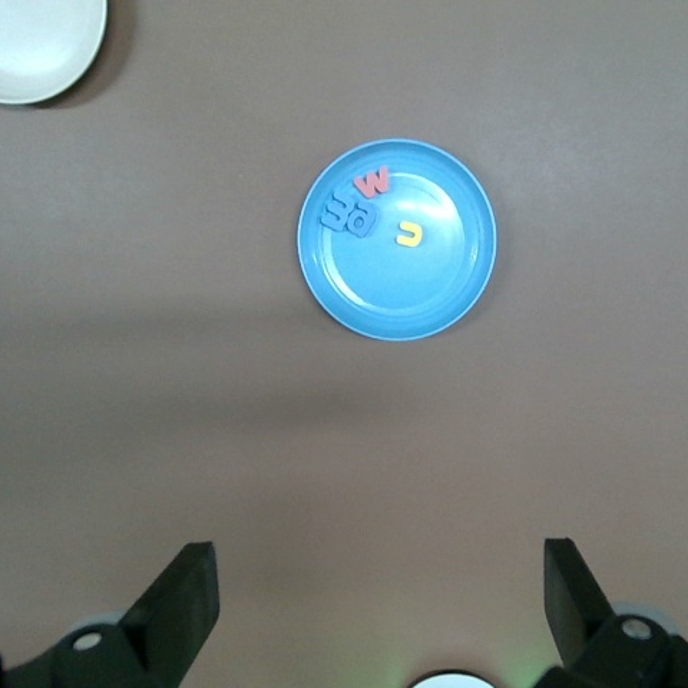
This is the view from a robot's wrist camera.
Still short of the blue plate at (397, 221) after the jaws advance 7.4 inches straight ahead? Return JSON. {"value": true}
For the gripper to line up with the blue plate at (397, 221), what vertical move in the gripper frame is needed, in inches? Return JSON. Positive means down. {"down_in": -5.5}
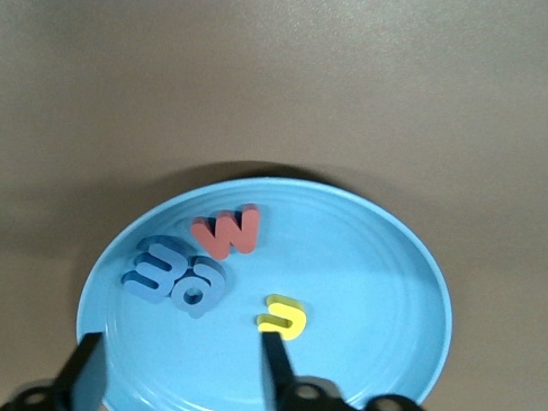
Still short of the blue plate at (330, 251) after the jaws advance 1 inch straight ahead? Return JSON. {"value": true}
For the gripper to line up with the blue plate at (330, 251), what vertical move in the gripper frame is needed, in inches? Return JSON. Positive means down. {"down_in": -0.8}
